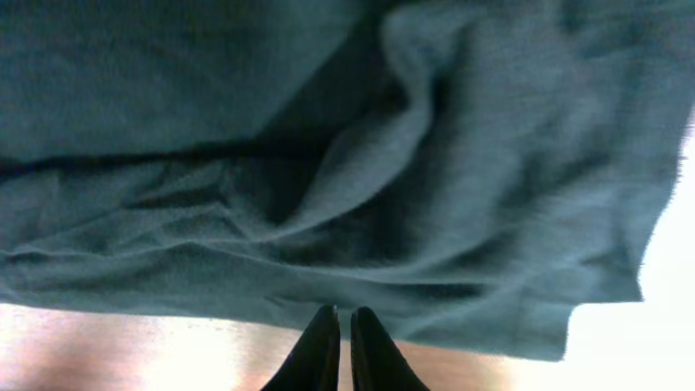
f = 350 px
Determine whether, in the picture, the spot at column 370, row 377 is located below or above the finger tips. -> below
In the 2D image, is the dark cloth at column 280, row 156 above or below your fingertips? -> above
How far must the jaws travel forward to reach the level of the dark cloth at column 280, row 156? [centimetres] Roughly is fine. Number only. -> 8
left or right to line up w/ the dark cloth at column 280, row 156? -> left
